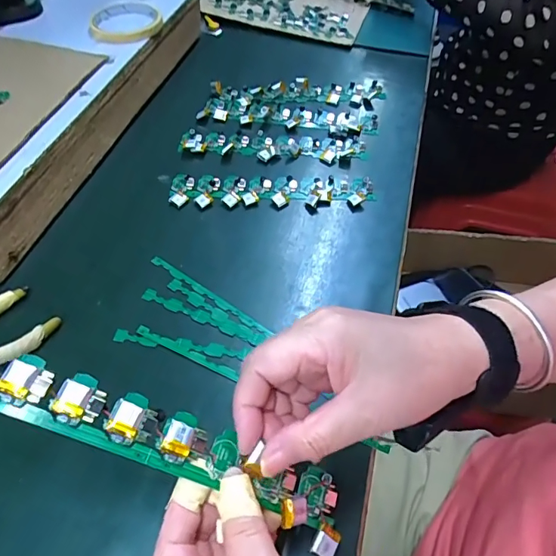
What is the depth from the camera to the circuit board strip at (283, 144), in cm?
53.2
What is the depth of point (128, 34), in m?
0.556
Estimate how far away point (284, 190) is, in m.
0.483
